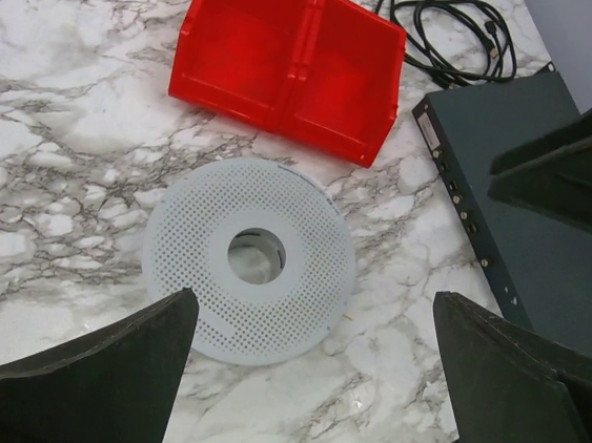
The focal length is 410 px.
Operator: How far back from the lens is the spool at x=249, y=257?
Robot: 45.0 centimetres
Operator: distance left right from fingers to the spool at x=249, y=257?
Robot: Left by 8.7 centimetres
